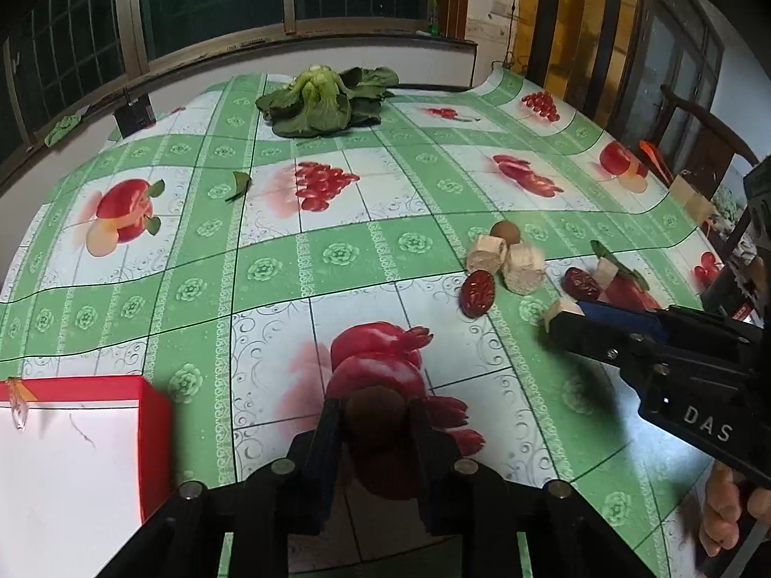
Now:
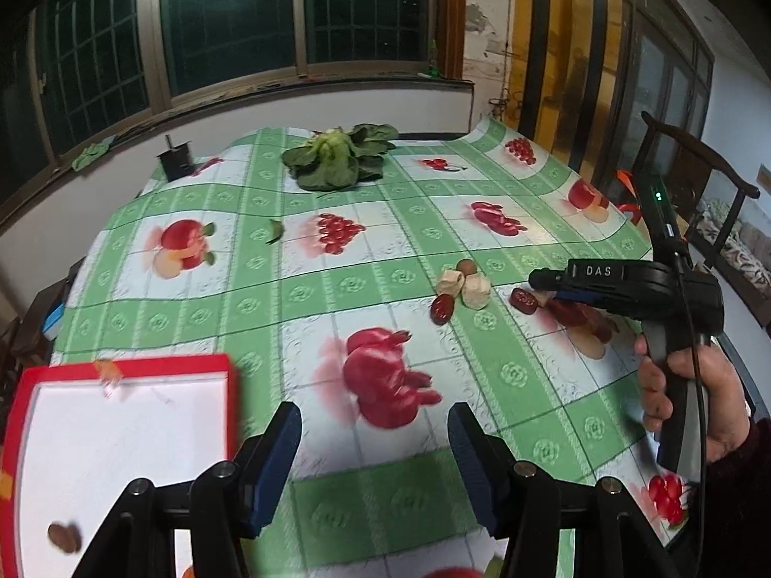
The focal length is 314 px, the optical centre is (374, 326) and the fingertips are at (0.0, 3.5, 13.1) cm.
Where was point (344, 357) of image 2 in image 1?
[328, 373]
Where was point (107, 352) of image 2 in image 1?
[31, 360]
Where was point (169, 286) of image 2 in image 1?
[101, 266]
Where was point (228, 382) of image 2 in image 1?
[140, 415]
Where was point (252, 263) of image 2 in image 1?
[205, 228]
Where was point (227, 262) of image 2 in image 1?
[173, 230]
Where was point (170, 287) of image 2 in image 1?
[103, 268]
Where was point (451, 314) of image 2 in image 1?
[492, 301]
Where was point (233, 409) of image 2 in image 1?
[157, 457]
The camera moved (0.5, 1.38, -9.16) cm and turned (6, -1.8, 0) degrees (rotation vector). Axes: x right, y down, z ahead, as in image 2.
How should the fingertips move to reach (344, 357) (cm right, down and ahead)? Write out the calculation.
Same point in image 1: (328, 373)
Lens distortion: small
Without the rotation = (328, 373) rotated by (-6, 1.8, 0) degrees = (337, 407)
Shift in y = 407 - 357 = 50 px
Pixels from centre = 407 - 326 = 81 px
Depth = (focal length × move down - pixels from centre × move ahead) / shift = (314 × 1.38 - 81 × (-9.16)) / 50 = (433.32 - (-741.96)) / 50 = 1175.28 / 50 = 23.5 cm
Right of the camera = (x - centre x) × depth / focal length = (344 - 374) × 23.5 / 314 = -2.2 cm
Down from the camera = (y - centre y) × depth / focal length = (357 - 326) × 23.5 / 314 = 2.3 cm
Offset = (right, down, depth) - fingertips = (-2.2, 2.3, 23.5) - (0.0, 3.5, 13.1) = (-2.2, -1.2, 10.4) cm
Between the fingers? no
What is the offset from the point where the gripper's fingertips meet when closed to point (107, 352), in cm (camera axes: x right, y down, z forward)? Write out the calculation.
Same point in image 1: (31, 360)
Lens distortion: too large to triangulate
Depth ≈ 21.8 cm
Right of the camera ≈ -25.5 cm
Down from the camera ≈ 2.4 cm
Offset = (right, down, depth) - fingertips = (-25.5, 2.4, 21.8) - (0.0, 3.5, 13.1) = (-25.5, -1.1, 8.7) cm
Between the fingers? no
